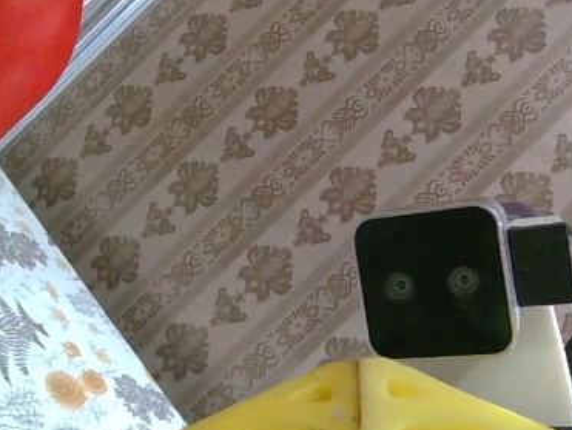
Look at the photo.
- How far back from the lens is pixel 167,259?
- 75.4 centimeters
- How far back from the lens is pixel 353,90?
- 70.8 centimeters
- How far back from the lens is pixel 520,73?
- 65.3 centimeters
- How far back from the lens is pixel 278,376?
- 69.6 centimeters
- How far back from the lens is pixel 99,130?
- 80.3 centimeters
